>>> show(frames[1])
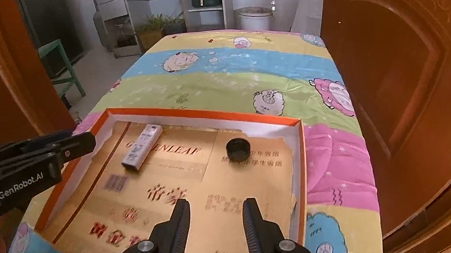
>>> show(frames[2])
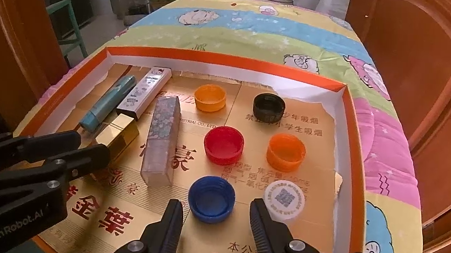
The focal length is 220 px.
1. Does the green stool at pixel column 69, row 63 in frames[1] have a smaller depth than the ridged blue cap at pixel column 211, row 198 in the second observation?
No.
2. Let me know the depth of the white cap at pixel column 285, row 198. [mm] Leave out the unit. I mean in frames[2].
134
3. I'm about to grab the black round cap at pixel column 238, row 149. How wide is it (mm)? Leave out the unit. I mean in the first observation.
30
